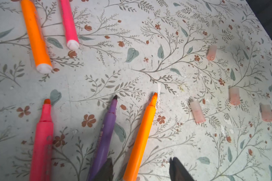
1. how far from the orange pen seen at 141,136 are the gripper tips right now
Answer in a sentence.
Measured from the fingertips, the orange pen seen at 141,136 is 56 millimetres away.
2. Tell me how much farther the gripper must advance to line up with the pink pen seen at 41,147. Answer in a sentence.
The along-axis distance from the fingertips to the pink pen seen at 41,147 works out to 20 millimetres.
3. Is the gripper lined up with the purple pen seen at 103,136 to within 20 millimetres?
No
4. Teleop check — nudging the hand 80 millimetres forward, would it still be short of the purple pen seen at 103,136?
No
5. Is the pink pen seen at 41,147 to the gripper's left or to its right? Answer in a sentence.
For alignment with the pink pen seen at 41,147, the direction of travel is left.
